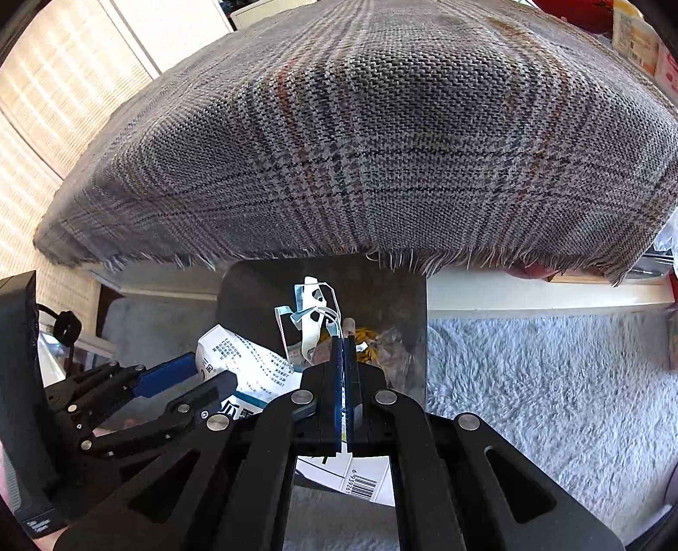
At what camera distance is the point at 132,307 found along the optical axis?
602mm

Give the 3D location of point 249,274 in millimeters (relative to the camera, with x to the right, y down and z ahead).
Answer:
(-85, -1, 246)

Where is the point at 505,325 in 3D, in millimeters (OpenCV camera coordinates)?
(268, 80, 367)

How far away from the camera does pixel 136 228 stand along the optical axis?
0.663 ft

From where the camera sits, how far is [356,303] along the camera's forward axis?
210mm

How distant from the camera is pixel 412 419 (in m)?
0.07

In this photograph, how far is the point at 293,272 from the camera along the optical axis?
236 millimetres

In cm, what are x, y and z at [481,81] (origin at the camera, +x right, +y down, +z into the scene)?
(5.5, -7.5, 7.1)

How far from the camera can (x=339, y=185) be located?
14.1 centimetres

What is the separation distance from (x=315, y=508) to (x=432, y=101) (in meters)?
0.51

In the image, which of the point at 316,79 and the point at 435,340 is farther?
the point at 435,340

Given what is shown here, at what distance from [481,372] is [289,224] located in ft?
1.16

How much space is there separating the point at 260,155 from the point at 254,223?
0.07 m

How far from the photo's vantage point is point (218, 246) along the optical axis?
0.733 feet

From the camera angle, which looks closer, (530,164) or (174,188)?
(530,164)

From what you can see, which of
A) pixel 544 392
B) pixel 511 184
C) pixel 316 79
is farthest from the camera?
pixel 544 392

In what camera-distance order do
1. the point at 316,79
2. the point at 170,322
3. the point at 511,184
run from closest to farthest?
the point at 316,79 < the point at 511,184 < the point at 170,322

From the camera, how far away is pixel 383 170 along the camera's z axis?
0.415ft

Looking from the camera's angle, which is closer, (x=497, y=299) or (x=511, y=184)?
(x=511, y=184)

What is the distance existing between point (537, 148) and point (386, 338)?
159 millimetres

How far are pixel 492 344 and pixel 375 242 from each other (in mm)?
306

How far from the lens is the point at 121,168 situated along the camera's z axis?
5.21 inches

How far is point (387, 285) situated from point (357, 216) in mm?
69
